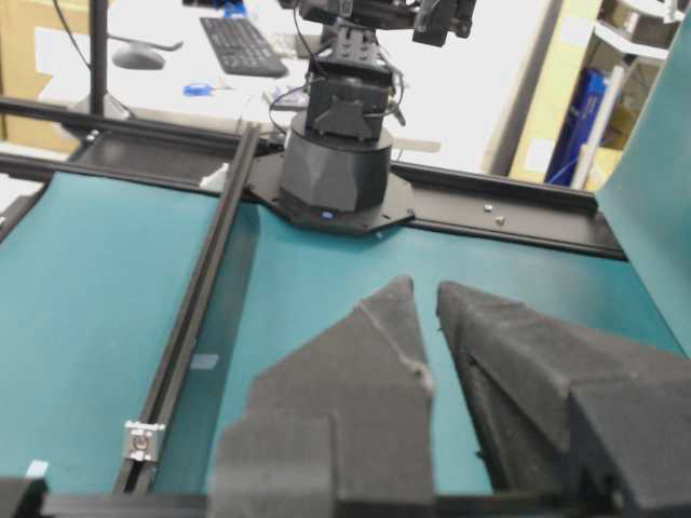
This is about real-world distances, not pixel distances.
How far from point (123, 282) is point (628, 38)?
2.19 m

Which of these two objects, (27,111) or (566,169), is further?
(566,169)

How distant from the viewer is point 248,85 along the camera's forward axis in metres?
1.29

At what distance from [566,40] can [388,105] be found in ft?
6.50

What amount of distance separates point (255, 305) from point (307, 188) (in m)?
0.20

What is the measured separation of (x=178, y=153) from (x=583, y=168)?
6.686ft

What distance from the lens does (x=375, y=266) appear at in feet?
2.49

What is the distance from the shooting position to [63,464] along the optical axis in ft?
1.51

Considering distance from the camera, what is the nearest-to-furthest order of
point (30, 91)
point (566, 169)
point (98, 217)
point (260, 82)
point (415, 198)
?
1. point (98, 217)
2. point (415, 198)
3. point (260, 82)
4. point (30, 91)
5. point (566, 169)

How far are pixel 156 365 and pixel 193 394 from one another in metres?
0.04

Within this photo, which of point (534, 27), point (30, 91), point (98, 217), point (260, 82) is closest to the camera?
point (98, 217)

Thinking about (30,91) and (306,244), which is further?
(30,91)

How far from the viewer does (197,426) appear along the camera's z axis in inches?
20.18

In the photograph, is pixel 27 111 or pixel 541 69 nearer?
pixel 27 111

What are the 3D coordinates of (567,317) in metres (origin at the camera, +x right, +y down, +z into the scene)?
(0.237, 0.051, 0.738)

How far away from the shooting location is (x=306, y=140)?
781 mm

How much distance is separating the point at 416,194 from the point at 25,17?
1.43m

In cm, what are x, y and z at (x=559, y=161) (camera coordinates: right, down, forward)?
(92.9, -45.9, 298.9)

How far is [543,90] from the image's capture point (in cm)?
257.8

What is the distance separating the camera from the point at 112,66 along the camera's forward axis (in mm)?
1247

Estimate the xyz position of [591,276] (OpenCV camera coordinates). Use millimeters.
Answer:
(295, 9, 829)

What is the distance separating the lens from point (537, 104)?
259.0cm

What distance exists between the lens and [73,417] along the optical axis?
0.50 metres
